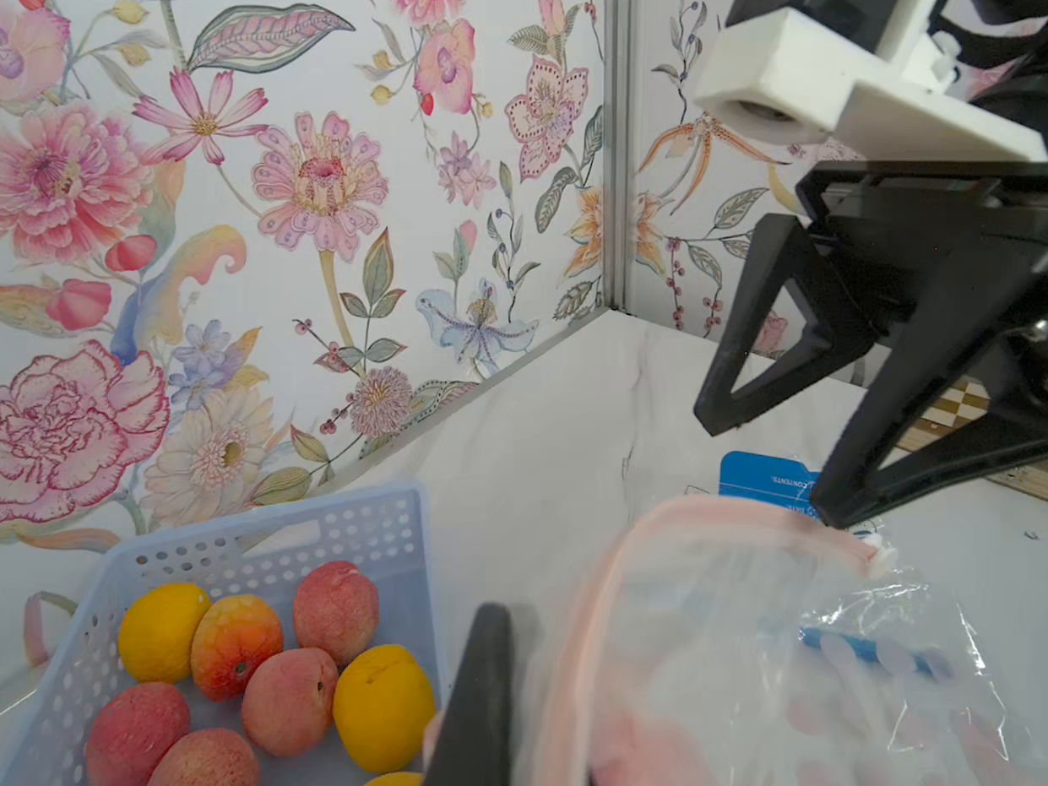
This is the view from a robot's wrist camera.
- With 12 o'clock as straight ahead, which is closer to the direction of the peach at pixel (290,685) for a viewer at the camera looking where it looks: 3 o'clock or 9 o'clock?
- 9 o'clock
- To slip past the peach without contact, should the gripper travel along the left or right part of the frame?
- right
